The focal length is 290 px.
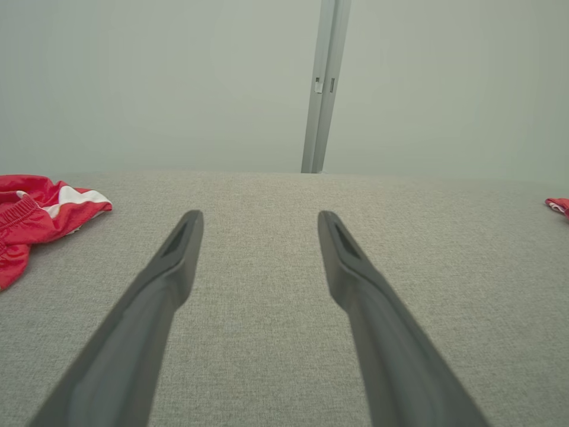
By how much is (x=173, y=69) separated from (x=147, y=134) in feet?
0.607

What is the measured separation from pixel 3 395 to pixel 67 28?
769mm

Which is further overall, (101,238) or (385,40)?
(385,40)

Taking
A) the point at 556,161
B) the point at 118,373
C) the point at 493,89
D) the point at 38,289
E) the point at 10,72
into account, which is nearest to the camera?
the point at 118,373

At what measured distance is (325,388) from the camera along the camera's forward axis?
210 mm

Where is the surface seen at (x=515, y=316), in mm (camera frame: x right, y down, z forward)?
(210, 94, 282)

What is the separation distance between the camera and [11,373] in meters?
0.180

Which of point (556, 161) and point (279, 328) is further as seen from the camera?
point (556, 161)

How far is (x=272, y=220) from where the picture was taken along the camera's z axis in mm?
365

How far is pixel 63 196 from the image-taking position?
0.303 metres

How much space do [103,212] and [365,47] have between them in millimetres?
711

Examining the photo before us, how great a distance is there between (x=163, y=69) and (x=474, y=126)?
2.856ft

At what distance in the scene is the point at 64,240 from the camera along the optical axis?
0.971 ft

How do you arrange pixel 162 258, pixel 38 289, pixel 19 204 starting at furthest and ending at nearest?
pixel 19 204 > pixel 38 289 > pixel 162 258

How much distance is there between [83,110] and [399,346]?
34.79 inches

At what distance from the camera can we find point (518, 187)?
0.569 metres

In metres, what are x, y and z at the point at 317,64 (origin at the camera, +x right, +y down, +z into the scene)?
(0.084, -0.374, 0.722)

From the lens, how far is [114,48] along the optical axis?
63.2cm

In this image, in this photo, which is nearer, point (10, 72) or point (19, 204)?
point (19, 204)

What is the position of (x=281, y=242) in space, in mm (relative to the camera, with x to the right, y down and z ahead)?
(-3, 32, 329)

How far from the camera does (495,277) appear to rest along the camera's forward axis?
321 mm

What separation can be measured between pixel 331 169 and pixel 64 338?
2.572ft

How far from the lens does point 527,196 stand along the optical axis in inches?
20.88
